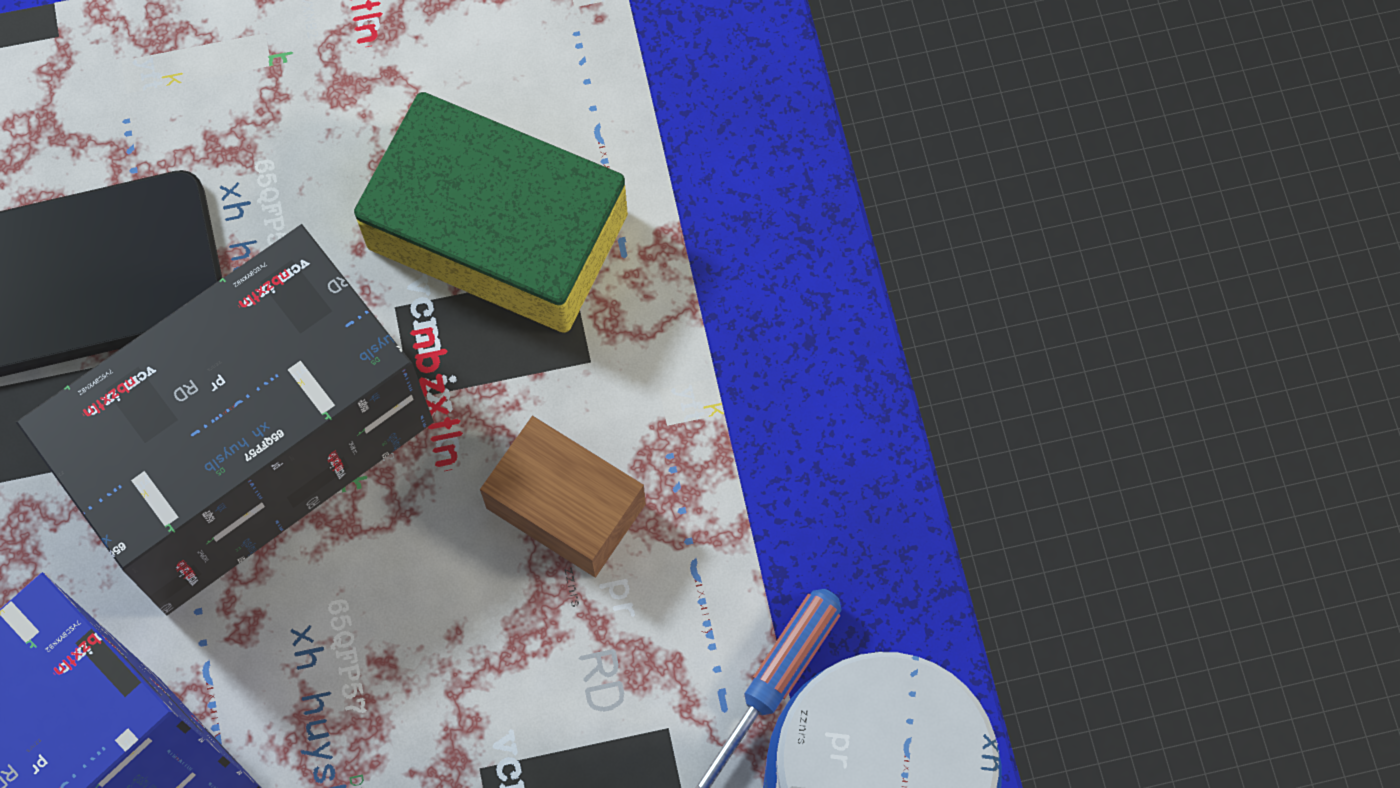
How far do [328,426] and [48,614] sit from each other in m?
0.15

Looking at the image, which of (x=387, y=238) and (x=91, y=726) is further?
(x=387, y=238)

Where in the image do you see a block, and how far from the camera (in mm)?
(563,496), 876 mm

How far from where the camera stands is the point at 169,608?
884 mm

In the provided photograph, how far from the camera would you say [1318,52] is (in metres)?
1.95

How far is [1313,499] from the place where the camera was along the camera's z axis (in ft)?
5.97

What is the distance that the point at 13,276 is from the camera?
927 mm

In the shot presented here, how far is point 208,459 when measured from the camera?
0.83 meters

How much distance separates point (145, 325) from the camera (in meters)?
0.92

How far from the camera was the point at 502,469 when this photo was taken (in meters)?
0.88

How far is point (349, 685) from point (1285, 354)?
1166 mm

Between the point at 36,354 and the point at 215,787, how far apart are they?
0.702 ft

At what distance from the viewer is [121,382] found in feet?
2.77

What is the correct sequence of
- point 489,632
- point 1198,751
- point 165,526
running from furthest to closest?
1. point 1198,751
2. point 489,632
3. point 165,526

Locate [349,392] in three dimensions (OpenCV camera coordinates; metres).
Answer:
(-0.130, -0.001, 0.843)

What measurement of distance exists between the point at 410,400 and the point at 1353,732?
3.630 ft

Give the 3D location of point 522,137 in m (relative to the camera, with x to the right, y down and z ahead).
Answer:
(-0.071, -0.103, 0.915)

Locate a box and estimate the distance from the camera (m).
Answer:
(230, 419), 0.840 m

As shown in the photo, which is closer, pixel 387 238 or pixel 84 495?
pixel 84 495
